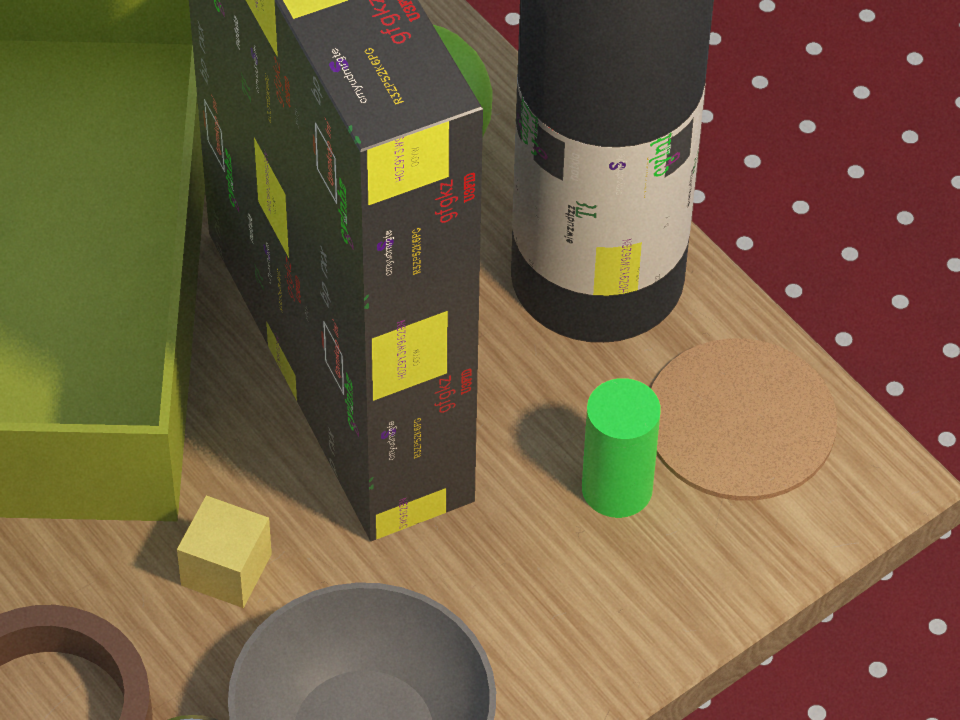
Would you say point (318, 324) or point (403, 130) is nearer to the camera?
point (403, 130)

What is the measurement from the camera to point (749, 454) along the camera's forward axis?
5.413ft

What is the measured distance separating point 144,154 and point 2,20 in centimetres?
11.0

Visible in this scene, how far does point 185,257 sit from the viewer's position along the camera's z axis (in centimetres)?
164.0

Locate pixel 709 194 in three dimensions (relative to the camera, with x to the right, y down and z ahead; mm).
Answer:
(174, -125, 2580)

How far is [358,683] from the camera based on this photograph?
1574mm

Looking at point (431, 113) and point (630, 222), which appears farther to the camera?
point (630, 222)

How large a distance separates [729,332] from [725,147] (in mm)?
924

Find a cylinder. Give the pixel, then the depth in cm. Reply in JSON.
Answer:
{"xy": [620, 447], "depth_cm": 158.3}

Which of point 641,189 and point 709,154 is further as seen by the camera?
point 709,154

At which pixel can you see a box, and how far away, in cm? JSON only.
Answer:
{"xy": [353, 232], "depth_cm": 143.8}

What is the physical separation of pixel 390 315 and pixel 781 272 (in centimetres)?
109.1

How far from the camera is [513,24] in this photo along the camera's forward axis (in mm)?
2675

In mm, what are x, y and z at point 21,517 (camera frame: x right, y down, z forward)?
(-219, 75, 1628)

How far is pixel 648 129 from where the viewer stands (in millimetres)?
1559

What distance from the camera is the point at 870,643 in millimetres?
2355

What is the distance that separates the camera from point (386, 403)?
1534 millimetres

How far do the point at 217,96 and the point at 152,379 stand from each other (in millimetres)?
158

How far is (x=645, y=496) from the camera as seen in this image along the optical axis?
1.628m
